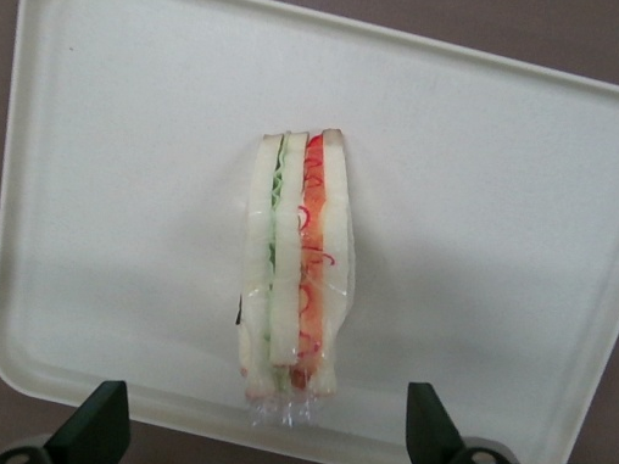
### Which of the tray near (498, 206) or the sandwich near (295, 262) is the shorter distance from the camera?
the sandwich

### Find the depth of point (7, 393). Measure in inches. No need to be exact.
around 12 in

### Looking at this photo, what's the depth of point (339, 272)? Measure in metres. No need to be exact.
around 0.22 m

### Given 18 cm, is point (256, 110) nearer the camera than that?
no

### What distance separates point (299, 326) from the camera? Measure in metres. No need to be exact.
around 0.21 m

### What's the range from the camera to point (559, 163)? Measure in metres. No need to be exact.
around 0.27 m

